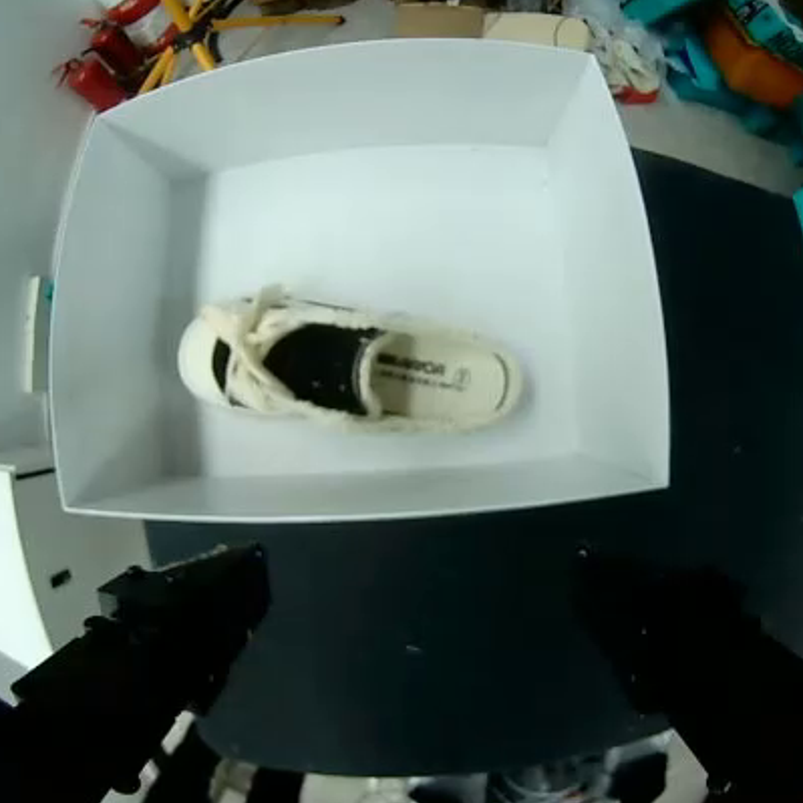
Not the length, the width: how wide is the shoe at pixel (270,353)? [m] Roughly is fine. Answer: Roughly 0.07 meters.
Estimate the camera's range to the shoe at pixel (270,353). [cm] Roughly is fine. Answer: The depth is 28 centimeters.
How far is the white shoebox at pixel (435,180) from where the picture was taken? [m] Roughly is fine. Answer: About 0.34 meters from the camera.
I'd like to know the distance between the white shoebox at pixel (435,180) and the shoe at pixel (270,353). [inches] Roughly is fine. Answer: ~8 inches
